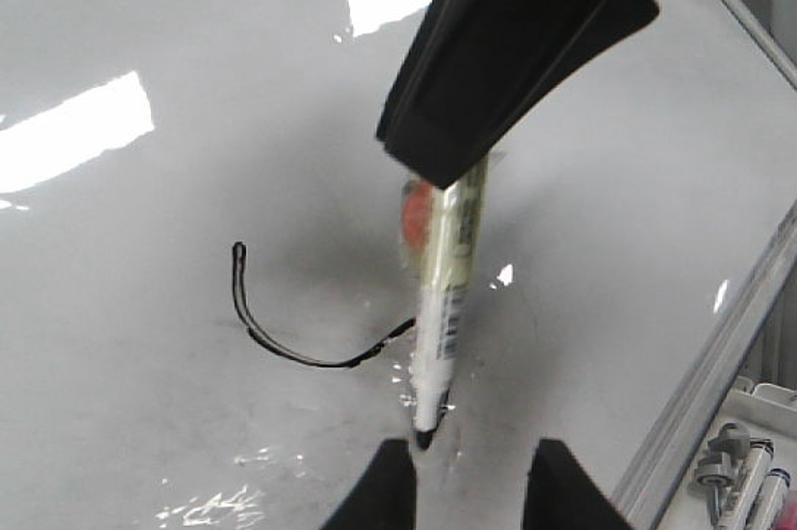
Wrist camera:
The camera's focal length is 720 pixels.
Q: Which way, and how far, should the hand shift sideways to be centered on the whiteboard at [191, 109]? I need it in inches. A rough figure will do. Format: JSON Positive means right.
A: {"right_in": -4}
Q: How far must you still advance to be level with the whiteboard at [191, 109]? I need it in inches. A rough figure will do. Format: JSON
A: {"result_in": 6}
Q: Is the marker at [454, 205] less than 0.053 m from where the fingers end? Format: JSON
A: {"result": false}
